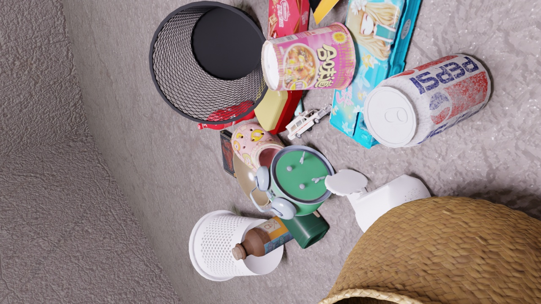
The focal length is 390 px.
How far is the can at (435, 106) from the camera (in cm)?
43.3
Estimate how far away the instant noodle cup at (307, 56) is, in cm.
55.1
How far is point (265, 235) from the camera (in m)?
0.864
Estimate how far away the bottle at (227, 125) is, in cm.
84.5
